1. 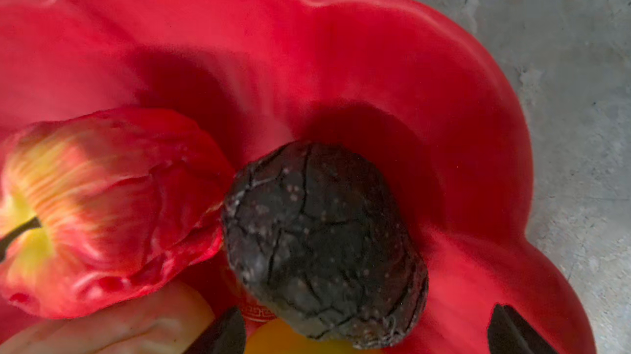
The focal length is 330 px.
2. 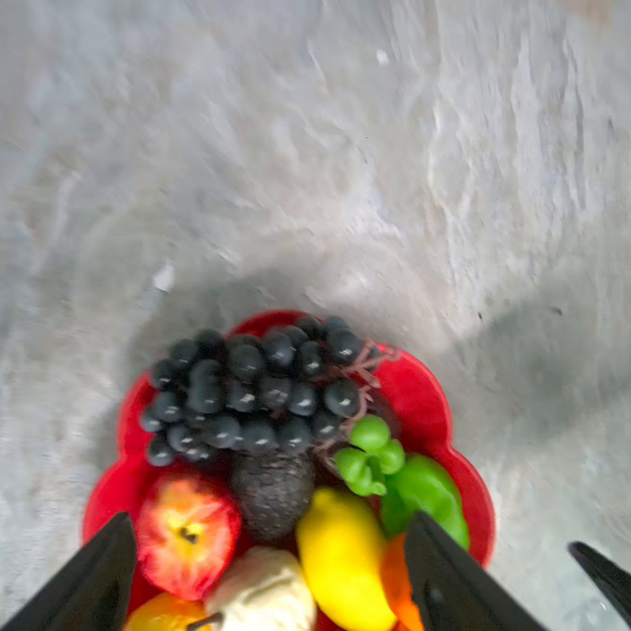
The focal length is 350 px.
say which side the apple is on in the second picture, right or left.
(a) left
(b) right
(a)
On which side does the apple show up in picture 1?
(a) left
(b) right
(a)
